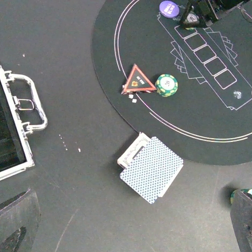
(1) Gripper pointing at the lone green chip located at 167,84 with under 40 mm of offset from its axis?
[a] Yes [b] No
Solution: b
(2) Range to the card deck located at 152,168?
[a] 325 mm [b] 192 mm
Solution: a
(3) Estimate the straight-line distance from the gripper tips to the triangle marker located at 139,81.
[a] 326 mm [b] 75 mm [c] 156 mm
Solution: a
